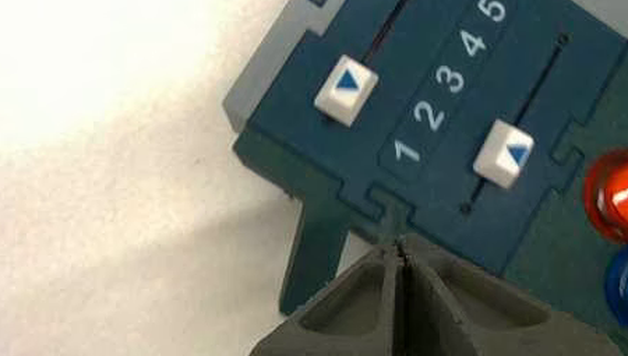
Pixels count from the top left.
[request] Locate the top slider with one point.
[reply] x=345, y=90
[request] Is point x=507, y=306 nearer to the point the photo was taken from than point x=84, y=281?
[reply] Yes
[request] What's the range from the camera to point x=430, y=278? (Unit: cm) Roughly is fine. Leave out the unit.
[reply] 11
